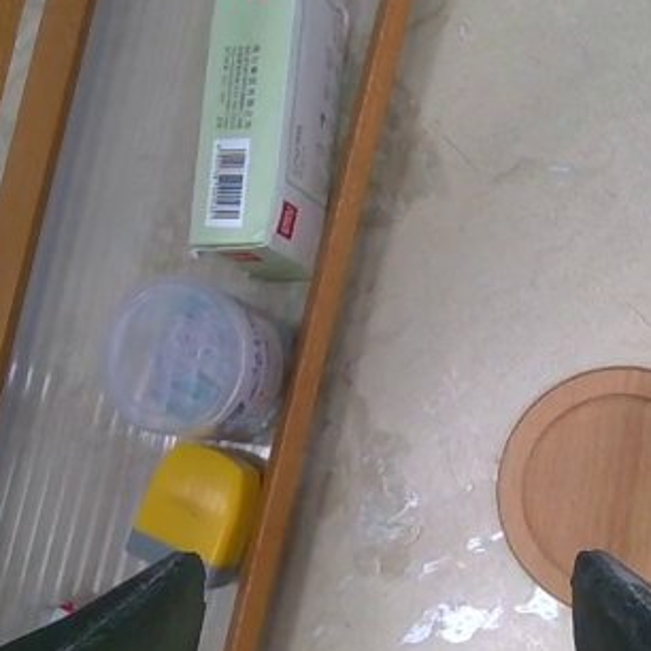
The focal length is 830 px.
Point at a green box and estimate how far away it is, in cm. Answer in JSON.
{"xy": [262, 94], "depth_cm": 29.7}
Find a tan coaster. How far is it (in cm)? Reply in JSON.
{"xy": [624, 509], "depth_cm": 29.5}
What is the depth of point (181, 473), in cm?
33.6
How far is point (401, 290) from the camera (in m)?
0.337
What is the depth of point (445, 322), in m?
0.329
